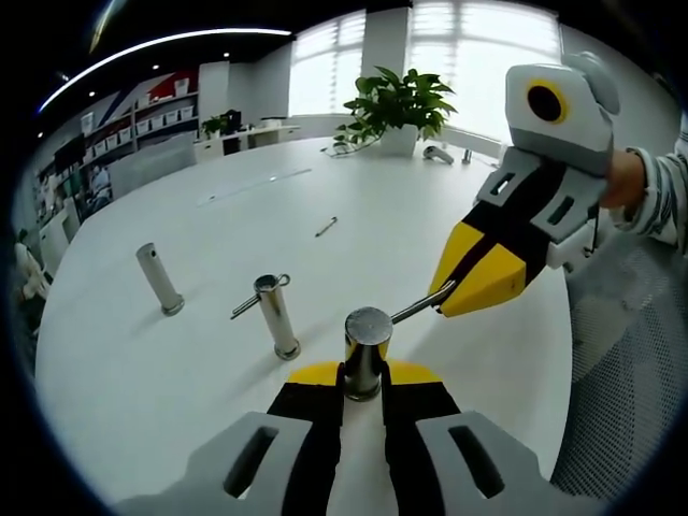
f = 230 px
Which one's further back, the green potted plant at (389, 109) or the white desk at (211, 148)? white desk
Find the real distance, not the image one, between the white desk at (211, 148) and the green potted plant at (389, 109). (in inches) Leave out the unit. 94.3
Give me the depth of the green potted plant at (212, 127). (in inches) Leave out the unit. 85.2
